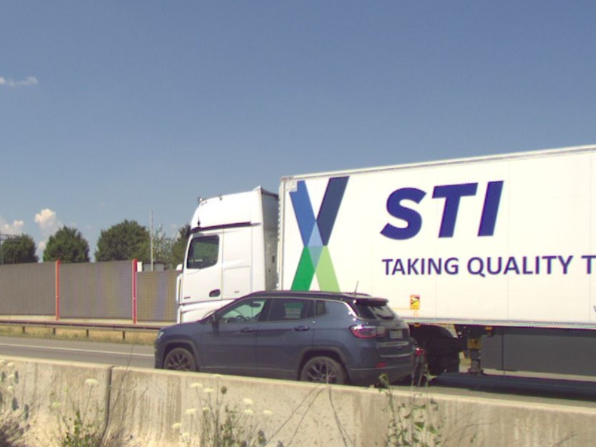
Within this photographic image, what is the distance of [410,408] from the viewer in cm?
1091

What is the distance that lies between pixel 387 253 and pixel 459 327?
12.7ft

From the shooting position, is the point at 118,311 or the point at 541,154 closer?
the point at 541,154

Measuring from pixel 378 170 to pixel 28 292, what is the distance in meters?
33.0

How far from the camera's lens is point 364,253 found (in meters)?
15.0

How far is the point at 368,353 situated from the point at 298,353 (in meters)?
1.08

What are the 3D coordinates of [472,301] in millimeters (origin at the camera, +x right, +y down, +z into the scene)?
(2940, 1337, 13857)

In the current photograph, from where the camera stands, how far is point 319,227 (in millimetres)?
15448

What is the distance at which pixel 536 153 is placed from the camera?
1372 centimetres

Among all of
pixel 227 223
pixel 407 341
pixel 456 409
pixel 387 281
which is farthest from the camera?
pixel 227 223

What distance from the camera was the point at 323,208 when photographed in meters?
15.5

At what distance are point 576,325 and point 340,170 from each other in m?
4.92

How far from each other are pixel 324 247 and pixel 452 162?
2.85 meters

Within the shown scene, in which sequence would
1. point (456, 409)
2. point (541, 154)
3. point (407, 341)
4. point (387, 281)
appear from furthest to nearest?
point (387, 281)
point (541, 154)
point (456, 409)
point (407, 341)

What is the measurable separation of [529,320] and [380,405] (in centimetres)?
402

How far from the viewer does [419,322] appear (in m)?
10.6

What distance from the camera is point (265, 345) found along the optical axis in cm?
1155

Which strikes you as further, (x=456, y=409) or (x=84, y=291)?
(x=84, y=291)

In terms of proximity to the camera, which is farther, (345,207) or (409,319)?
(345,207)

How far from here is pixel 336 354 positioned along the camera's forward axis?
1093cm

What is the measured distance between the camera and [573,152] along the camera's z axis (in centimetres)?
1367

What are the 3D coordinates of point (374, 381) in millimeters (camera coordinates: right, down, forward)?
(1034, 2143, 10763)

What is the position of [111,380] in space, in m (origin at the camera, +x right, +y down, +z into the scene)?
(-3.53, 2.90, 13.86)
